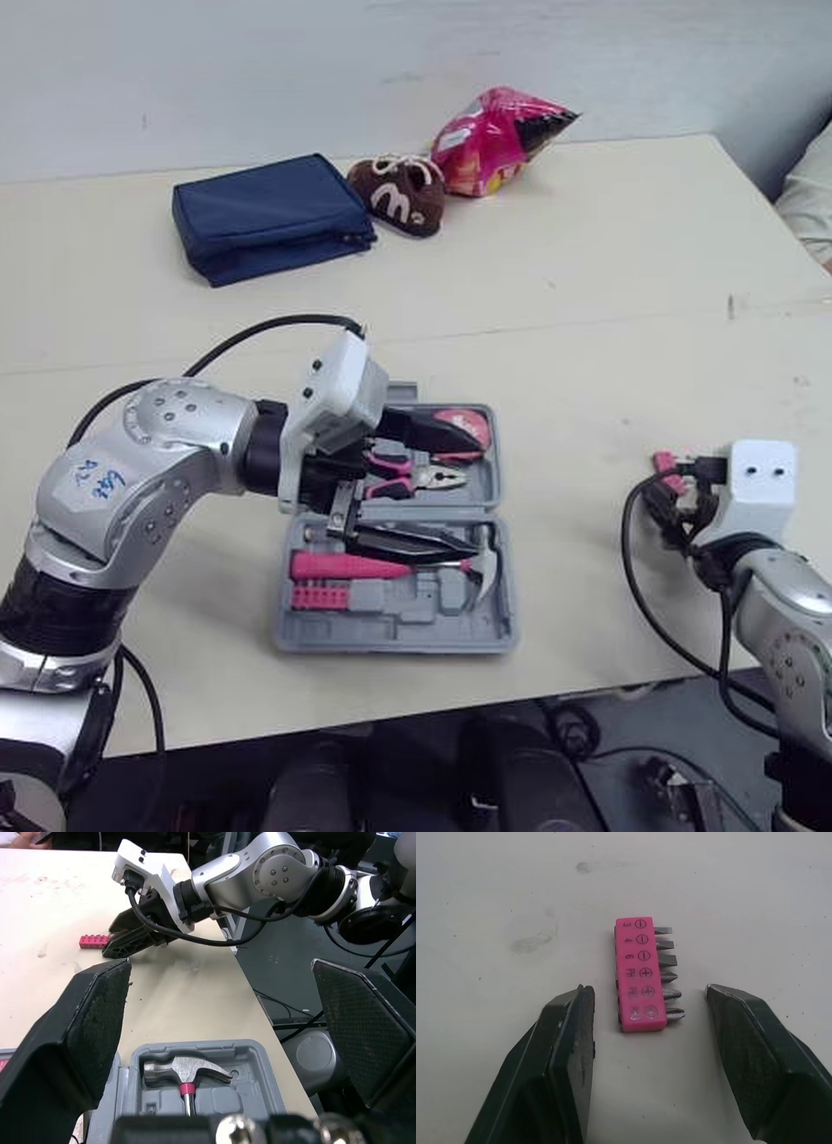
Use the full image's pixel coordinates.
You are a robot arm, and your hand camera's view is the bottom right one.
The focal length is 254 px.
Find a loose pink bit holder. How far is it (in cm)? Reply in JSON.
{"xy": [640, 975], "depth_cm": 9.6}
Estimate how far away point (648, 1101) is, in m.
0.09
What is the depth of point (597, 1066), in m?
0.09
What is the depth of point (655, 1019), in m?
0.09
